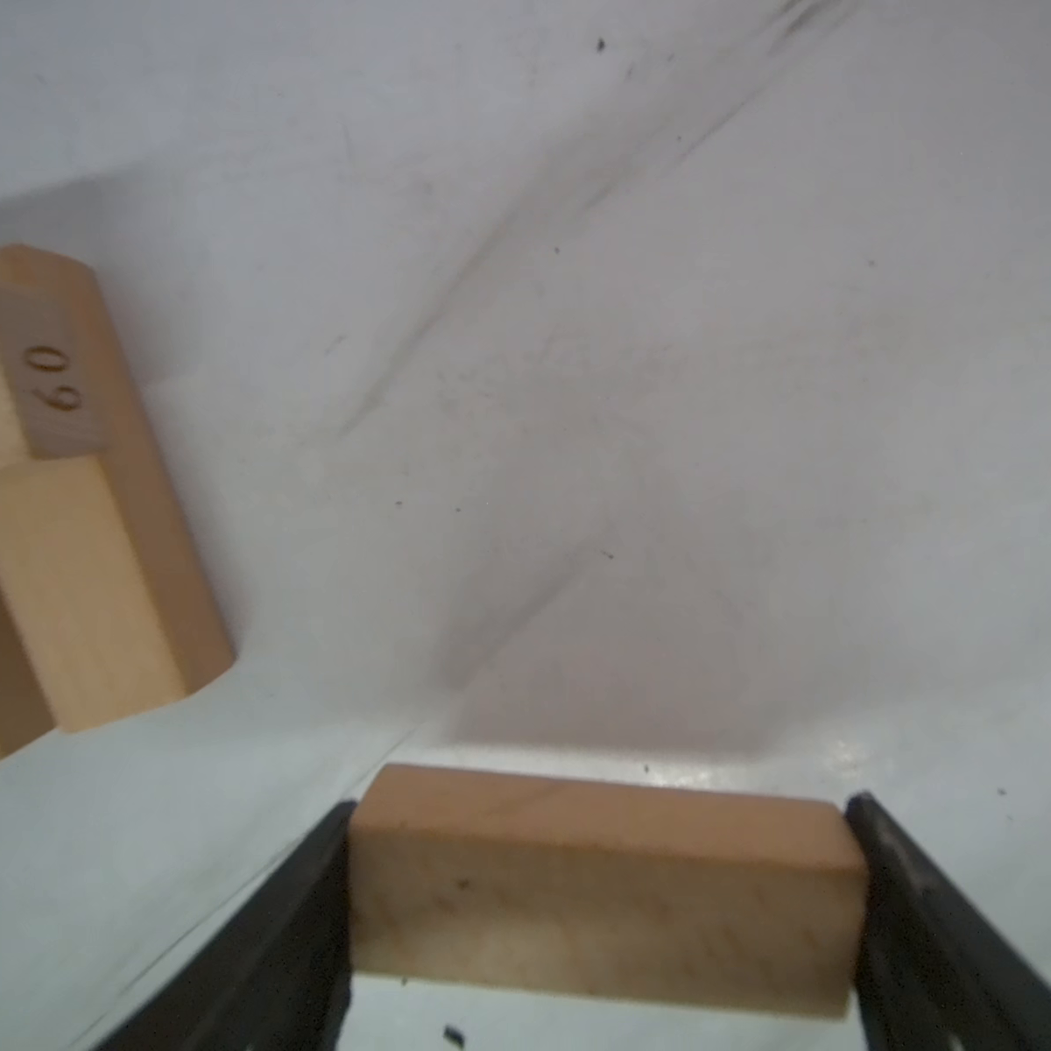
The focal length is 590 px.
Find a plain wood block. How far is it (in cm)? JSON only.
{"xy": [592, 888], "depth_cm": 8.4}
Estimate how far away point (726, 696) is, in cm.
11.9
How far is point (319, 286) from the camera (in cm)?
10.7
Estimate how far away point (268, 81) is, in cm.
10.3
